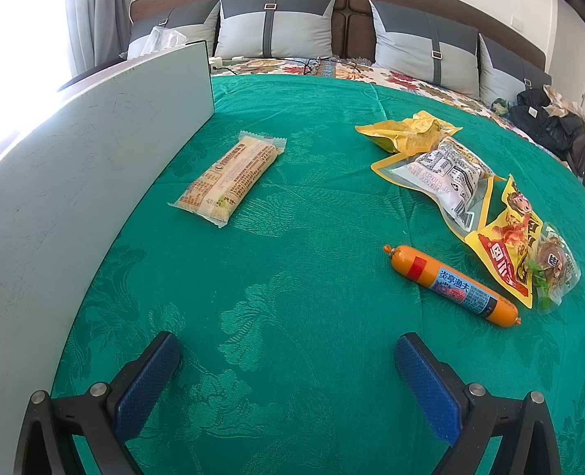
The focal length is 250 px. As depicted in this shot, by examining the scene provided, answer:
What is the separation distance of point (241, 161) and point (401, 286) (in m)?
0.134

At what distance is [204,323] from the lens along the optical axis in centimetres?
11.2

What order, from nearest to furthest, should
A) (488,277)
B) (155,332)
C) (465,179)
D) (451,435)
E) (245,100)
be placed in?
(451,435)
(155,332)
(488,277)
(465,179)
(245,100)

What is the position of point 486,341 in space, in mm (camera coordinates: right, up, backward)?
(111, -55, -104)

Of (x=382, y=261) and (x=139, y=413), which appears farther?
(x=382, y=261)

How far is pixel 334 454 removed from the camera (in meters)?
0.074

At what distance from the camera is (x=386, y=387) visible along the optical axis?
9.3cm

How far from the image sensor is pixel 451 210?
6.18 inches

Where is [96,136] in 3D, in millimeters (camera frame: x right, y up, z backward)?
(-117, 65, -111)

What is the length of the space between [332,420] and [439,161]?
0.646 ft

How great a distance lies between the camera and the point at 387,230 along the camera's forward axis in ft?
0.509

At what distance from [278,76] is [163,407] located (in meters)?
0.503

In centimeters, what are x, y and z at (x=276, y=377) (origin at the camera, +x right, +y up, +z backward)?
(-0.7, -6.0, -9.7)

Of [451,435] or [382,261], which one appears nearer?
[451,435]

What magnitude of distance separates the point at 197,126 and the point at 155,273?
186 millimetres

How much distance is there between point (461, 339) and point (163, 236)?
18.6 cm

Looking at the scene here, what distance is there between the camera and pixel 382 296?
0.124 meters

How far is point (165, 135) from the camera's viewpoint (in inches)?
7.46

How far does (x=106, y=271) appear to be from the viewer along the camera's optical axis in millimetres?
129

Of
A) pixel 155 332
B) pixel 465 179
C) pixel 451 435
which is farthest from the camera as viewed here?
pixel 465 179

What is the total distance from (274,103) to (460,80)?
113.3cm

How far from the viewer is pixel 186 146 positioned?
22.6cm

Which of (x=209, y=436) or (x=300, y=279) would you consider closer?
(x=209, y=436)
